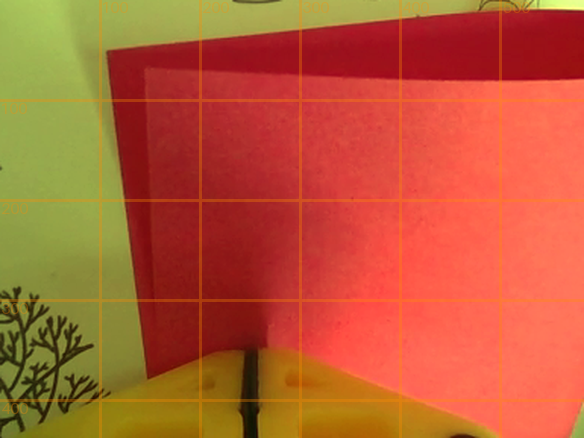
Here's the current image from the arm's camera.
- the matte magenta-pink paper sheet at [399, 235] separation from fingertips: 3 cm
